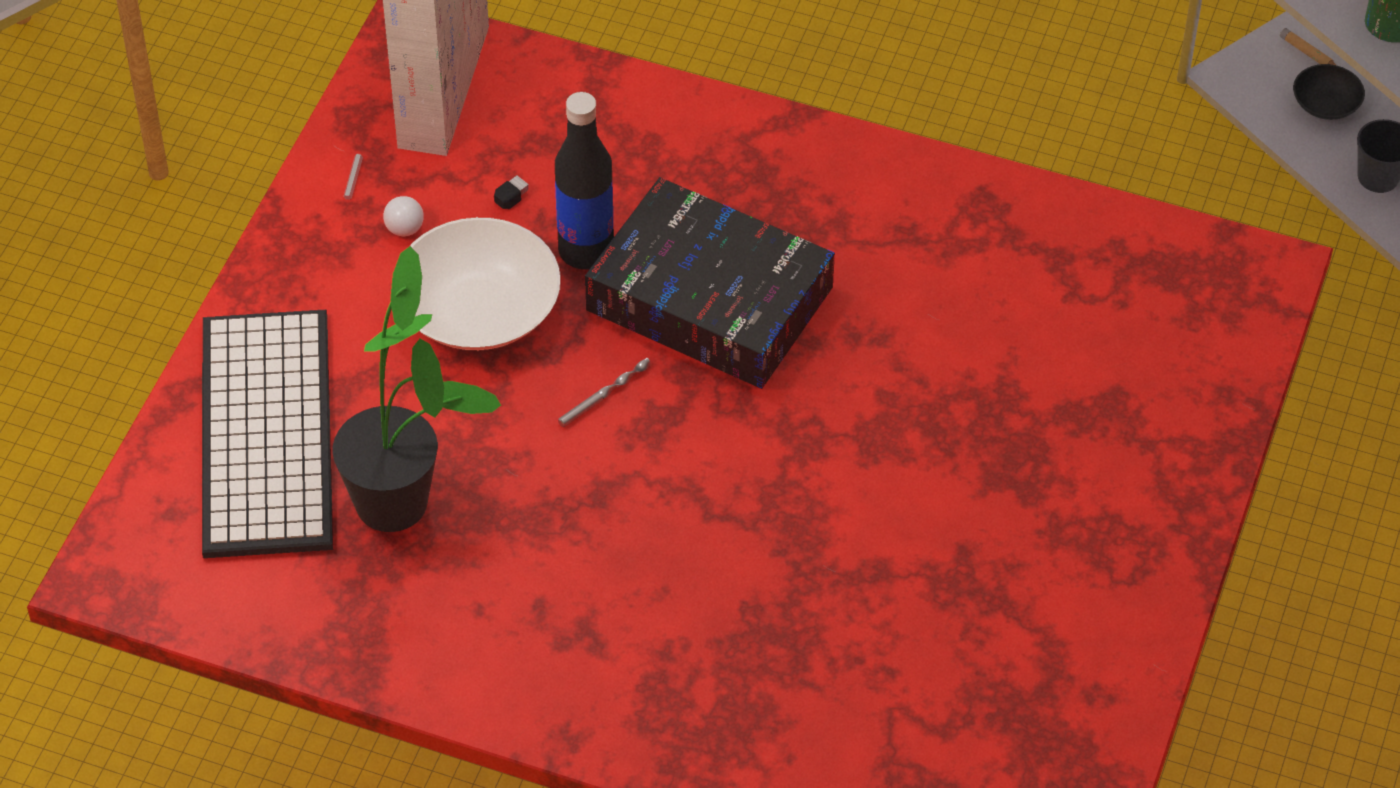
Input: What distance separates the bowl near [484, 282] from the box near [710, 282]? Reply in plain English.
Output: It comes to 0.25 m.
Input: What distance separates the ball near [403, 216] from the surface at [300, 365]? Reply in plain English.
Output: It comes to 0.21 m.
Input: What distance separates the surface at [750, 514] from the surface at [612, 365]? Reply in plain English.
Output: It comes to 0.24 m.
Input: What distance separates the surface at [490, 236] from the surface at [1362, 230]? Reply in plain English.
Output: It comes to 1.66 m.
